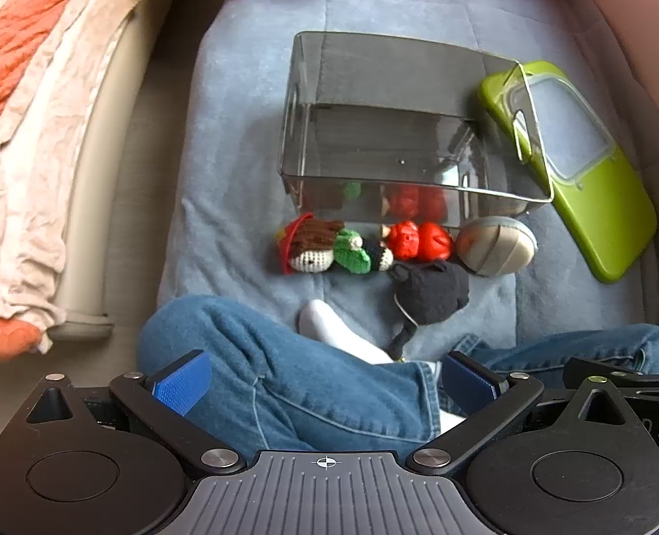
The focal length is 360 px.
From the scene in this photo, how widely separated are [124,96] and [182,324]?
79.6cm

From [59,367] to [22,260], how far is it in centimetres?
45.8

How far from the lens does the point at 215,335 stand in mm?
282

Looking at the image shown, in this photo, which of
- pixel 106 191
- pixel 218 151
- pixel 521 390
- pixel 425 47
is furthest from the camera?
pixel 106 191

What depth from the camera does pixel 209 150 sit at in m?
0.481

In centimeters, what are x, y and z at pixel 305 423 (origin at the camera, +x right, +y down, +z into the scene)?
(-2.2, 14.0, 30.0)

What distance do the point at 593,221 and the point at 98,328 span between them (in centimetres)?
97.7

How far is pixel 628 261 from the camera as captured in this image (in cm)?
42.0

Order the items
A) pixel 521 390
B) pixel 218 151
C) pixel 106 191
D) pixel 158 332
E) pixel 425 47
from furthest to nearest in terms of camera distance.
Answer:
pixel 106 191 → pixel 218 151 → pixel 425 47 → pixel 158 332 → pixel 521 390

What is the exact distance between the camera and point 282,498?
5.0 cm

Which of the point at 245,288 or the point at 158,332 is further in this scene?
the point at 245,288

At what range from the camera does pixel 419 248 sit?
16.95 inches

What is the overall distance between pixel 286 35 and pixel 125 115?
1.721 feet

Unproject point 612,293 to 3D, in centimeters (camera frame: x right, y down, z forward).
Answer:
(43.6, 4.0, 42.4)

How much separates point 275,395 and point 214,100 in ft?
1.454

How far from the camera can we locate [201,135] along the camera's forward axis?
1.595ft

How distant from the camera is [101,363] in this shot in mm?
756

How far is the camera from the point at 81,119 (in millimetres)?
573

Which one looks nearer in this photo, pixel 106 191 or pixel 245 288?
pixel 245 288

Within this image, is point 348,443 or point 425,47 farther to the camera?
point 425,47

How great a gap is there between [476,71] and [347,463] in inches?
20.40

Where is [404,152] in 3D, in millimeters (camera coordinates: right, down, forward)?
(108, -164, 487)

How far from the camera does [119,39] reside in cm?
66.3
